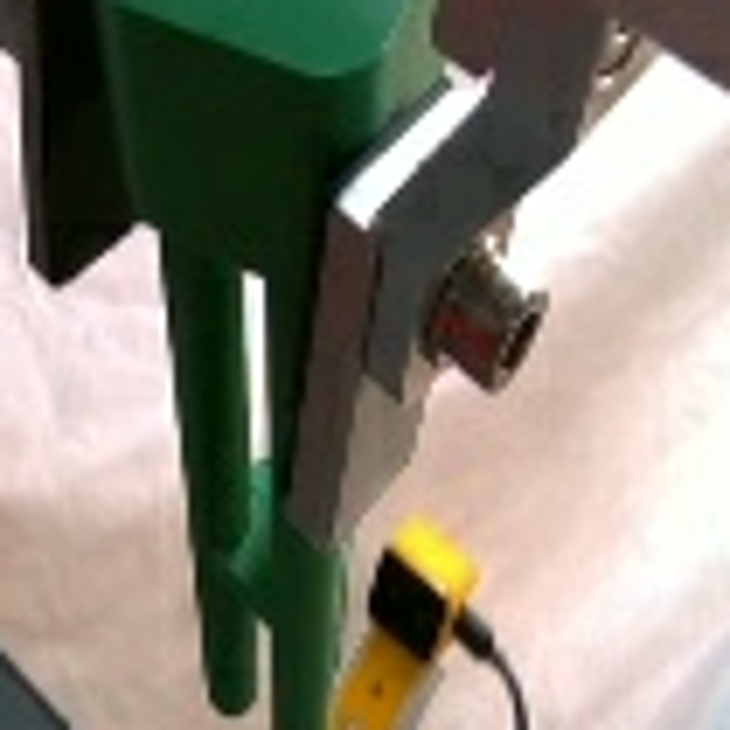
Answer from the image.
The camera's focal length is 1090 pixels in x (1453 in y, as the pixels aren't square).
<question>8 centimetres — is the surface at (309,142) closer than that to the camera?</question>
<answer>No</answer>
<question>51 centimetres — is the surface at (114,517) closer than that to the camera?</question>
<answer>No</answer>
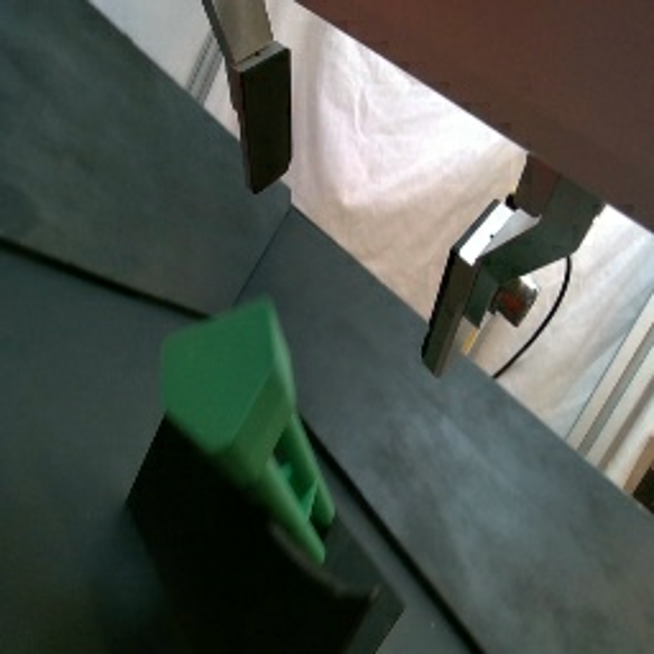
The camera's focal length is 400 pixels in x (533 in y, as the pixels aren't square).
<question>5.1 centimetres — is the surface at (461,307) closer than that to the camera?</question>
<answer>No</answer>
<question>200 centimetres — is the surface at (341,177) closer than that to the camera?</question>
<answer>Yes</answer>
